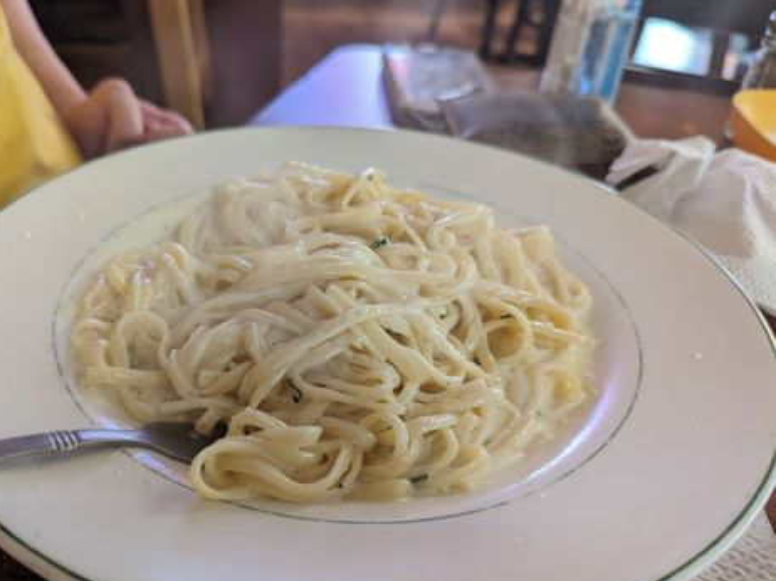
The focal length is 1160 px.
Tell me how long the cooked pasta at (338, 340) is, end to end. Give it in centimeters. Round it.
It's 18 centimeters long.

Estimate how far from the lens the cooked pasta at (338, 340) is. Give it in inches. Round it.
15 inches.

